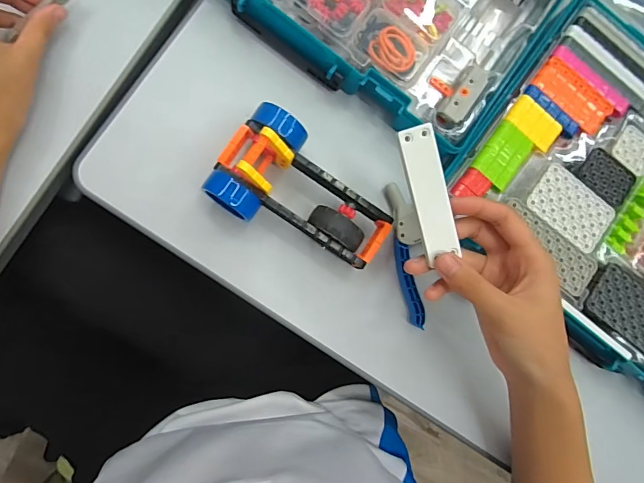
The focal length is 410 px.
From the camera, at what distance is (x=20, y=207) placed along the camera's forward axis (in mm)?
338

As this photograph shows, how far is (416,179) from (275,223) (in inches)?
5.54

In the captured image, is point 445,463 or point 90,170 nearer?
point 90,170

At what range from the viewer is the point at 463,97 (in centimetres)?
36.8

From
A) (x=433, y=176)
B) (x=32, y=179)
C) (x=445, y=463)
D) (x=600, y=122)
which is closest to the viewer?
(x=433, y=176)

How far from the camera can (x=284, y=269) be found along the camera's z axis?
1.235ft

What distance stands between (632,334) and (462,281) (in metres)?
0.204

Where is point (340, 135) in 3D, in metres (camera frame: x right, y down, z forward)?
(0.017, -0.099, 0.389)

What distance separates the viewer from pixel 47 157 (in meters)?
0.346

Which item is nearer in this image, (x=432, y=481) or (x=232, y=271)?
(x=232, y=271)

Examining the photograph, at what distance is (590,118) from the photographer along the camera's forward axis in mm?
384

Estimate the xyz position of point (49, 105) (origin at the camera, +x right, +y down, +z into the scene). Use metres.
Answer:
(-0.238, -0.119, 0.349)

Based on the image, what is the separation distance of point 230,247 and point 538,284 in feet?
0.811

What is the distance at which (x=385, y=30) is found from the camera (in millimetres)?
363

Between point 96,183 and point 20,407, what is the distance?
1.032ft

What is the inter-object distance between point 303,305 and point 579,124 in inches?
11.78

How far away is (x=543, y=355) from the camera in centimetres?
29.3

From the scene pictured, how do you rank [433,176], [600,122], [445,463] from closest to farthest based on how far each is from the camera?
[433,176] → [600,122] → [445,463]

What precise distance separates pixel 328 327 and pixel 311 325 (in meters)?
0.016

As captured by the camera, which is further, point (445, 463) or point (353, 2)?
point (445, 463)

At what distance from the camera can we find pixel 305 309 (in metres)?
0.376

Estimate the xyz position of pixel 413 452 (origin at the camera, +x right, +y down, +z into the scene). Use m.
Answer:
(0.232, 0.542, 1.068)

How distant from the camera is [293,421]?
0.369m
